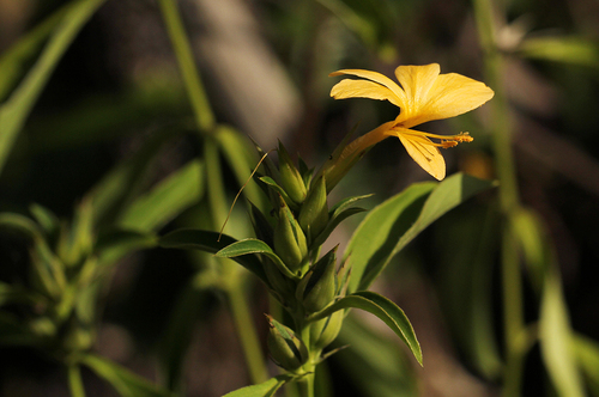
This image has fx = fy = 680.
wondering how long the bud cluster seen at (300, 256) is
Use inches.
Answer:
Approx. 1.9in
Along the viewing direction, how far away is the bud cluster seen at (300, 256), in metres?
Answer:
Approx. 0.144m
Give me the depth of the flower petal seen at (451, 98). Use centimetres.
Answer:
Approx. 14.3cm
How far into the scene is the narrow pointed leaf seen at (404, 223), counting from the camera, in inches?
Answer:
Approx. 6.9in
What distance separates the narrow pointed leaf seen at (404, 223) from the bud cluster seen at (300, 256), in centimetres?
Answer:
Approx. 4.1cm
